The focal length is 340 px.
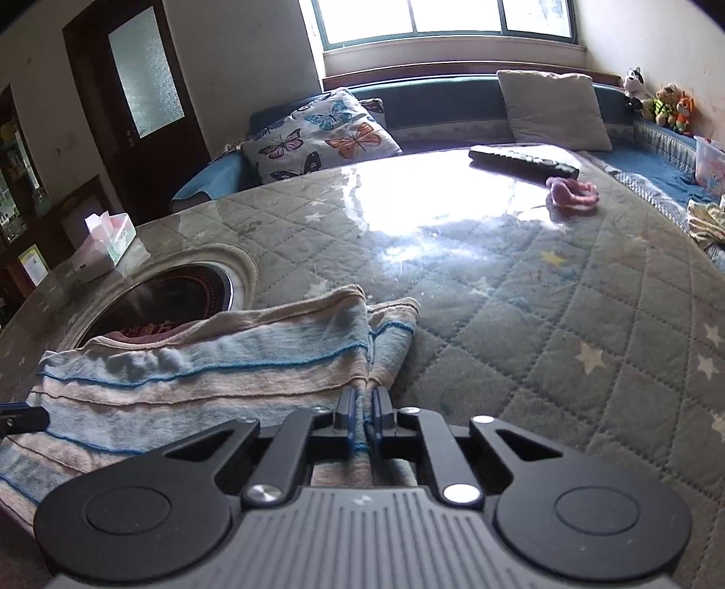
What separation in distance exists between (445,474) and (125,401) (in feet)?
0.83

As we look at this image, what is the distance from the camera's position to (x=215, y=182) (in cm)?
121.2

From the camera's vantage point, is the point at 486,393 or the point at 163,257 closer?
the point at 486,393

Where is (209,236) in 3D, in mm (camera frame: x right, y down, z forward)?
(-207, -105, 416)

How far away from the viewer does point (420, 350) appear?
8.11 inches

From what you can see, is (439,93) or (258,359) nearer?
(258,359)

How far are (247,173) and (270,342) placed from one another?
1.49m

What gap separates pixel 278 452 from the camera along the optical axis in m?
0.07

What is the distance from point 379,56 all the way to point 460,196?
2204 millimetres

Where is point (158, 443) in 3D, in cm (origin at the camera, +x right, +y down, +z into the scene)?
(-12.9, 8.3, 17.5)

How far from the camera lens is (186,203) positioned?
115.2 centimetres

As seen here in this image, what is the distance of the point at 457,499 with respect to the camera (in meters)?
0.05

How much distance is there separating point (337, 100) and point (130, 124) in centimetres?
170.2

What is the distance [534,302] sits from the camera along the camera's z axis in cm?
21.6

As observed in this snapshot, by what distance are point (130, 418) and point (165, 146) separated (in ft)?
7.84

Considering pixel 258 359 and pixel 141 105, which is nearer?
pixel 258 359

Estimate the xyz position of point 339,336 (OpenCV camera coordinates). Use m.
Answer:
(-0.013, 0.014, 0.202)

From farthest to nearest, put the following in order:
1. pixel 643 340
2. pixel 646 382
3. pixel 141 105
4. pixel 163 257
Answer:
pixel 141 105 → pixel 163 257 → pixel 643 340 → pixel 646 382

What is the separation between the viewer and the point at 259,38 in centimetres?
134.0

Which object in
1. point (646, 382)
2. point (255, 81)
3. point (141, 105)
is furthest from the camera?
point (141, 105)

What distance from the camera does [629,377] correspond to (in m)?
0.15

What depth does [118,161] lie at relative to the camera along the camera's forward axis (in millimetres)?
1809

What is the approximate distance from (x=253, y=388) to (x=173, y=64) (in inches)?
87.23
